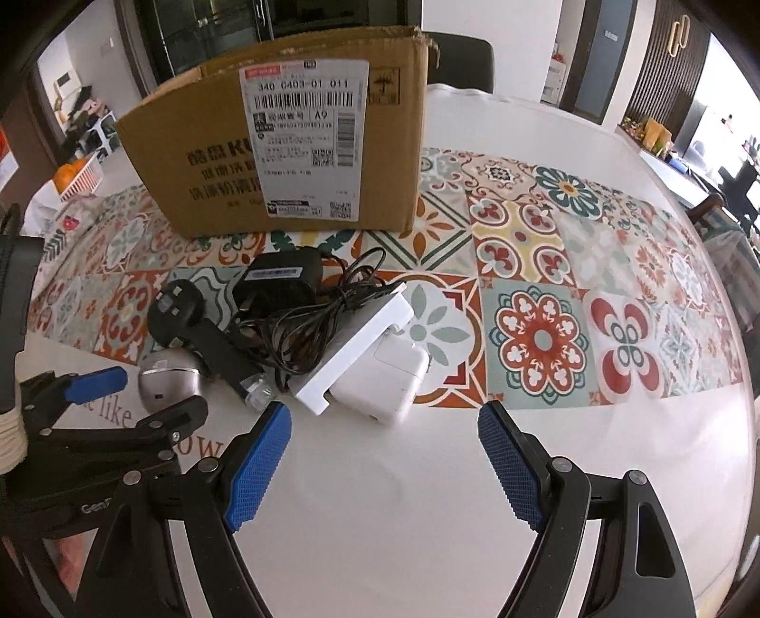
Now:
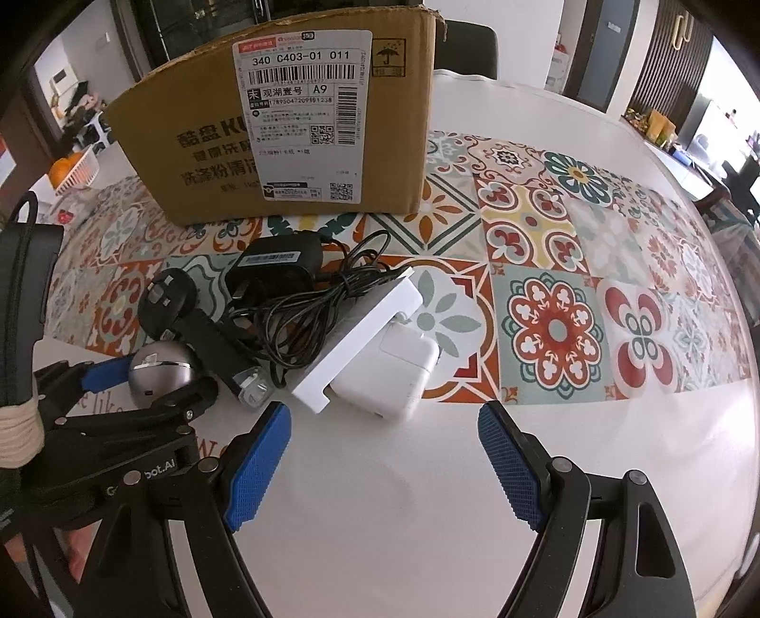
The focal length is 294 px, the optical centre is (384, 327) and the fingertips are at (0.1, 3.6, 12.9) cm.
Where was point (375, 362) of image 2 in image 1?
[371, 369]
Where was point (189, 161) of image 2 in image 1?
[197, 178]
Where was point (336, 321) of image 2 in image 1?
[335, 331]
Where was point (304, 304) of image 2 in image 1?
[306, 316]
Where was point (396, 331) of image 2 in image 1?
[390, 341]
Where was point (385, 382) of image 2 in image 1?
[380, 388]
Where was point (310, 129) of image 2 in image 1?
[312, 152]
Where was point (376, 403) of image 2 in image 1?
[371, 407]
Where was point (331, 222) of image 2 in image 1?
[330, 238]
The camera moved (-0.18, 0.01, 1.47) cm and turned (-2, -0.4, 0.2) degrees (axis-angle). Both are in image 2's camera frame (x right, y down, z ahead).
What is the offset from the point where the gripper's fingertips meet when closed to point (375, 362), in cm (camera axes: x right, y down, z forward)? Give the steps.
Match in image 1: (371, 369)
Lens distortion: small
Corrected for the turn = (371, 369) rotated by (2, 0.4, -0.2) degrees = (373, 359)
Shift in y = 359 − 362 = -3 px, too small to triangulate
Depth ≈ 13.7 cm
Right of the camera = (x − centre x) × depth / focal length = (375 − 384) × 13.7 / 294 = -0.4 cm
Down from the camera = (y − centre y) × depth / focal length = (362 − 327) × 13.7 / 294 = 1.6 cm
Offset = (right, down, depth) − fingertips = (-0.4, 1.6, 13.7) − (0.1, 3.6, 12.9) = (-0.5, -2.0, 0.8) cm
If I closed now, would that point be between the fingertips? maybe
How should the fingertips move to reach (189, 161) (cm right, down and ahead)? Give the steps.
Match in image 1: (197, 178)
Lens distortion: too large to triangulate
Depth ≈ 15.2 cm
Right of the camera ≈ -14.1 cm
Down from the camera ≈ -12.0 cm
Offset = (right, down, depth) − fingertips = (-14.1, -12.0, 15.2) − (0.1, 3.6, 12.9) = (-14.2, -15.6, 2.3) cm
If I closed now, would that point be between the fingertips? no
